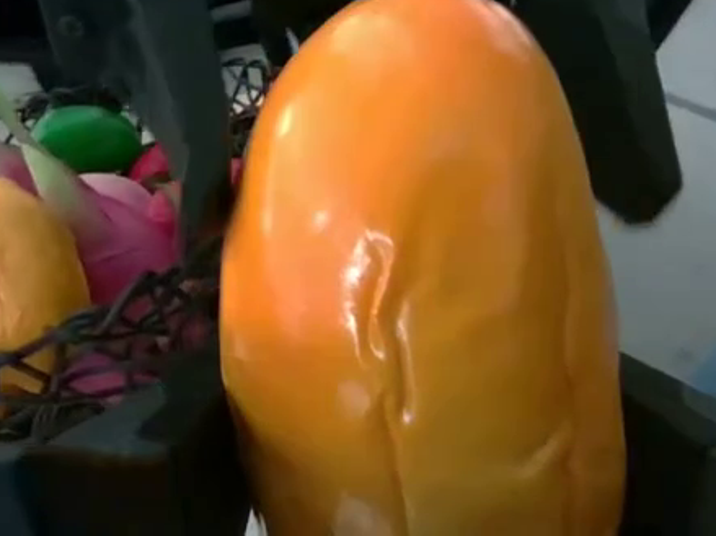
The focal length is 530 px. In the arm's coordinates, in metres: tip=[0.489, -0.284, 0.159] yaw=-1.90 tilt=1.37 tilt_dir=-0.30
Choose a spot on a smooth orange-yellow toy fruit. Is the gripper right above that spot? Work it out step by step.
Smooth orange-yellow toy fruit: pixel (421, 355)
Spot straight below the gripper: (404, 339)
Offset right in the picture ≈ 0.002 m
Offset up in the picture ≈ -0.029 m
Picture right, in the arm's axes = (cos(yaw), sin(yaw)) = (cos(-1.90), sin(-1.90)) = (-0.323, -0.946)
Picture up, in the arm's axes = (-sin(yaw), cos(yaw)) = (0.946, -0.323)
Move = offset right · picture right + offset up · picture up = 0.002 · (-0.323, -0.946) + (-0.029) · (0.946, -0.323) = (-0.028, 0.007) m
New position = tip + move = (0.489, -0.284) + (-0.028, 0.007) = (0.461, -0.277) m
Length of the move = √((-0.028)² + 0.007²) = 0.029 m
Lined up (within 0.02 m)? 0.029 ≥ 0.02, so no
